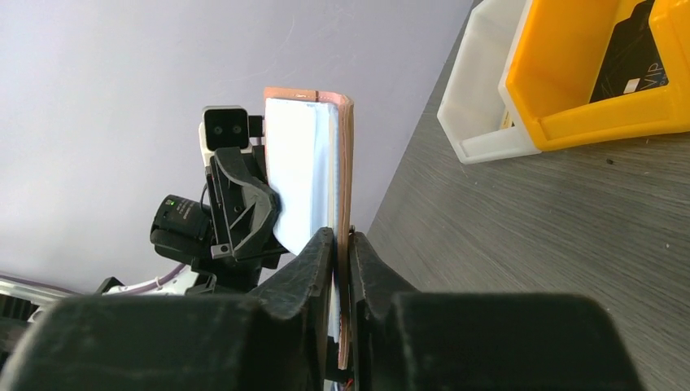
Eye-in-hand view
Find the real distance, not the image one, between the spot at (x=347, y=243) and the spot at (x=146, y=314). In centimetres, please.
approximately 9.1 centimetres
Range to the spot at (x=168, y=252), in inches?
approximately 15.0 inches
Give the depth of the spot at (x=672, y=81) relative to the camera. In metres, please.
approximately 0.189 metres
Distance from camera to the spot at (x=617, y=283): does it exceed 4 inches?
yes
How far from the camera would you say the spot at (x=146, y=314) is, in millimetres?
approximately 33 millimetres
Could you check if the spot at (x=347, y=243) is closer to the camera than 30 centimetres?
yes
